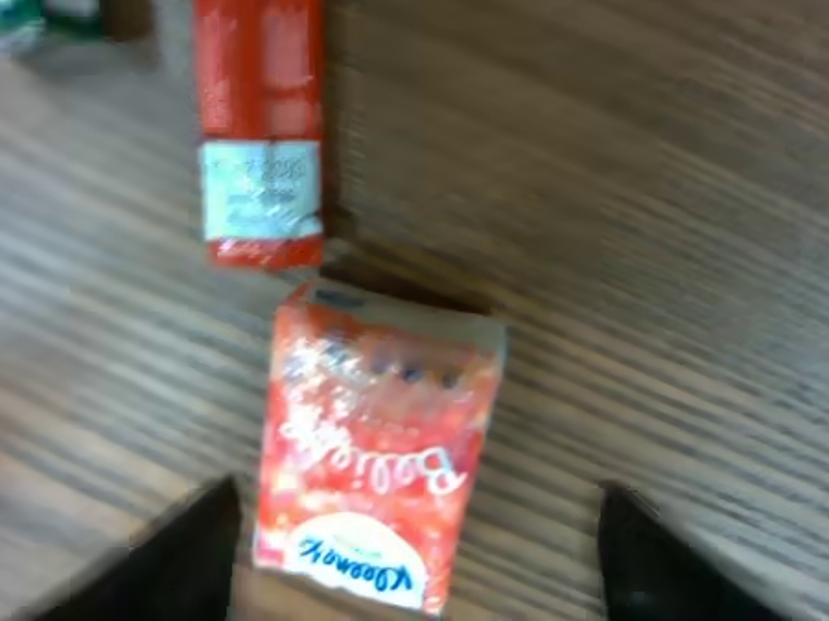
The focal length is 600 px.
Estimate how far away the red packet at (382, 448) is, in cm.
13.8
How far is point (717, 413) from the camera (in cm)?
15.3
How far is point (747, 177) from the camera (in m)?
0.137
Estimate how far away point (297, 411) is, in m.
0.134
